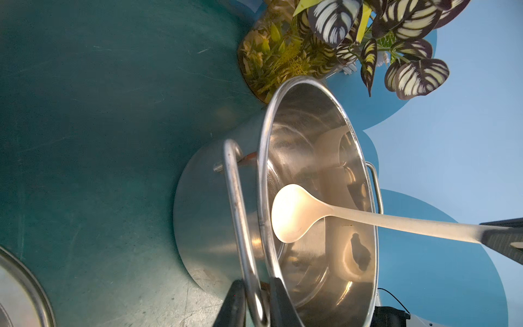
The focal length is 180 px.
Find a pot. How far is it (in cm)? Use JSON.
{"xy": [298, 141], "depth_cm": 28.7}
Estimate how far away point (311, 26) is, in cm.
20.8
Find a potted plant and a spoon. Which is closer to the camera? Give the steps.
Potted plant: pixel (342, 39), depth ≈ 19.4 cm
Spoon: pixel (298, 209), depth ≈ 27.8 cm
Compare the depths: 19.4 < 27.8
Closer: potted plant
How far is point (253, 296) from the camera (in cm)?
8.5
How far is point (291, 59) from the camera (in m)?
0.319
